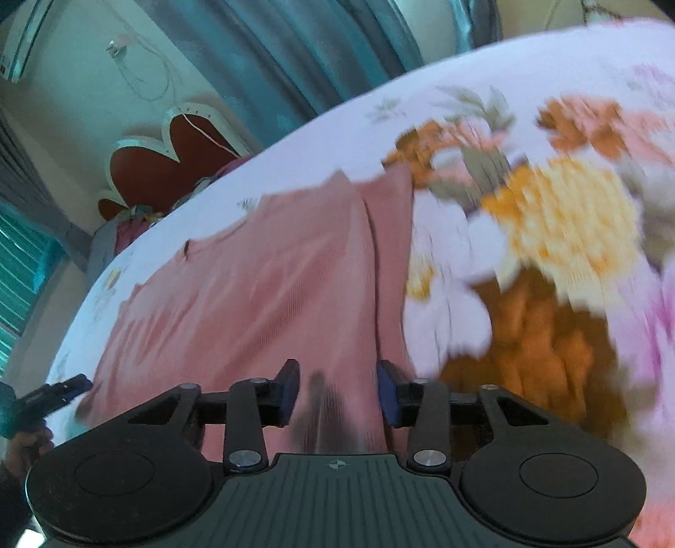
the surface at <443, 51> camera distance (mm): 936
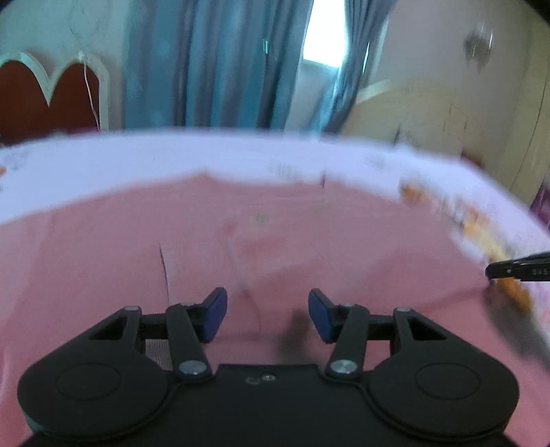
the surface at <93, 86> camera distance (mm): 920
